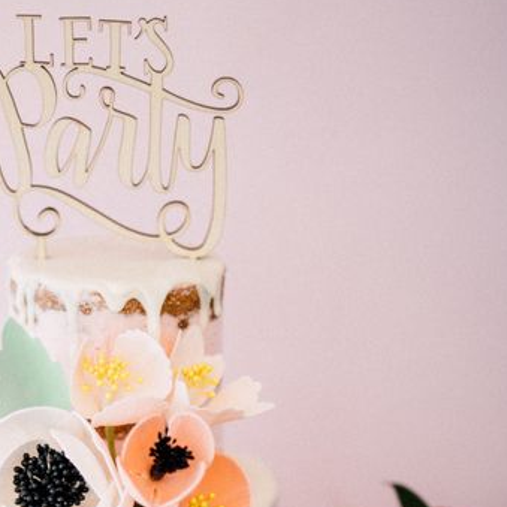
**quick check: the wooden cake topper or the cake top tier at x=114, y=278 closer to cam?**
the cake top tier

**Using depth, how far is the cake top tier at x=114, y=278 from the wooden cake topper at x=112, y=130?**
222 mm

